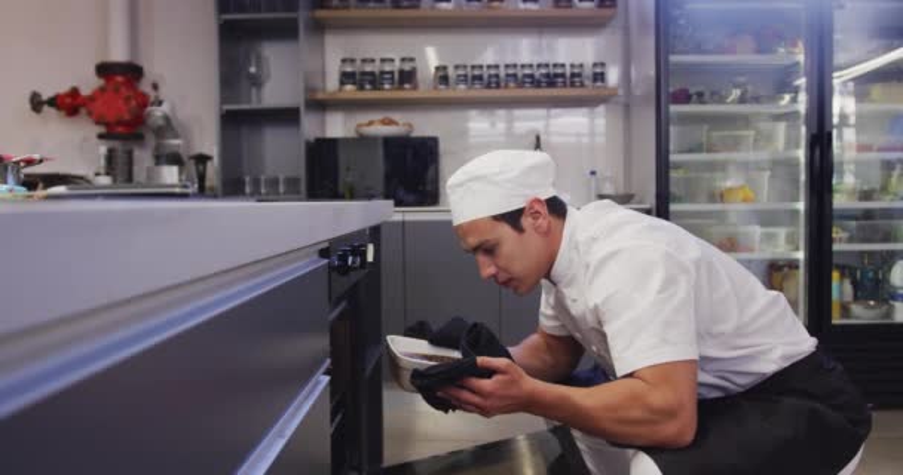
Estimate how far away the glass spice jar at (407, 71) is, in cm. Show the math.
Edges: (407, 56), (407, 89)
True span ≈ 18.2 cm
Apparent span = 89 − 56 = 33 px
Focal length ≈ 700 px
Depth = focal length × true span / apparent span = 700 × 18.2 / 33 = 386.1 cm
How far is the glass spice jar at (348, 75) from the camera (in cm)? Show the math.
Edges: (348, 57), (348, 90)
True span ≈ 18.2 cm
Apparent span = 90 − 57 = 33 px
Depth = focal length × true span / apparent span = 700 × 18.2 / 33 = 386.1 cm
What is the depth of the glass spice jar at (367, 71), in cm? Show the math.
Edges: (367, 57), (367, 90)
True span ≈ 17.8 cm
Apparent span = 90 − 57 = 33 px
Depth = focal length × true span / apparent span = 700 × 17.8 / 33 = 377.6 cm
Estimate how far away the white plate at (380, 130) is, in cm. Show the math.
Edges: (355, 131), (412, 130)
True span ≈ 31.0 cm
Apparent span = √((412 − 355)² + (131 − 130)²) = 57 px
Depth = focal length × true span / apparent span = 700 × 31.0 / 57 = 380.7 cm
